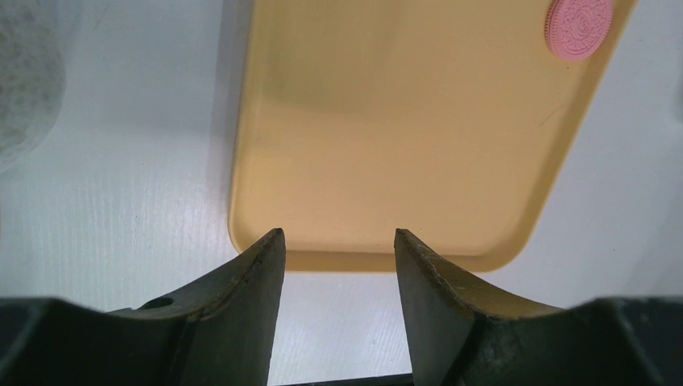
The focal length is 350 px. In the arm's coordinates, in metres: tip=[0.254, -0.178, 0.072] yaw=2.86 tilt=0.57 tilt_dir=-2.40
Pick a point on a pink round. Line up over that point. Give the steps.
Pink round: pixel (579, 18)
Going straight down, the gripper lands at: (305, 184)
Error right in the image ≈ 0.176 m
Error up in the image ≈ 0.091 m
Image right, in the arm's axes = (cos(yaw), sin(yaw)) = (cos(2.86), sin(2.86)) = (-0.961, 0.278)
Image up, in the arm's axes = (-sin(yaw), cos(yaw)) = (-0.278, -0.961)
Move = error right · image right + error up · image up = 0.176 · (-0.961, 0.278) + 0.091 · (-0.278, -0.961) = (-0.194, -0.039) m
New position = tip + move = (0.254, -0.178) + (-0.194, -0.039) = (0.060, -0.217) m
Distance to move = √((-0.194)² + (-0.039)²) = 0.198 m
Lined up before the move (within 0.02 m)? 0.198 ≥ 0.02, so no
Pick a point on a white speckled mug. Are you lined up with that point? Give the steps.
White speckled mug: pixel (31, 63)
Going straight down, the gripper lands at: (305, 184)
Error right in the image ≈ -0.095 m
Error up in the image ≈ 0.072 m
Image right, in the arm's axes = (cos(yaw), sin(yaw)) = (cos(2.86), sin(2.86)) = (-0.961, 0.278)
Image up, in the arm's axes = (-sin(yaw), cos(yaw)) = (-0.278, -0.961)
Move = error right · image right + error up · image up = -0.095 · (-0.961, 0.278) + 0.072 · (-0.278, -0.961) = (0.071, -0.096) m
New position = tip + move = (0.254, -0.178) + (0.071, -0.096) = (0.325, -0.274) m
Distance to move = √(0.071² + (-0.096)²) = 0.119 m
Lined up (within 0.02 m)? 0.119 ≥ 0.02, so no
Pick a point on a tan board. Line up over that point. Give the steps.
Tan board: pixel (416, 104)
Going straight down, the gripper lands at: (305, 184)
Error right in the image ≈ 0.069 m
Error up in the image ≈ 0.044 m
Image right, in the arm's axes = (cos(yaw), sin(yaw)) = (cos(2.86), sin(2.86)) = (-0.961, 0.278)
Image up, in the arm's axes = (-sin(yaw), cos(yaw)) = (-0.278, -0.961)
Move = error right · image right + error up · image up = 0.069 · (-0.961, 0.278) + 0.044 · (-0.278, -0.961) = (-0.079, -0.023) m
New position = tip + move = (0.254, -0.178) + (-0.079, -0.023) = (0.175, -0.201) m
Distance to move = √((-0.079)² + (-0.023)²) = 0.082 m
Lined up before the move (within 0.02 m)? 0.082 ≥ 0.02, so no
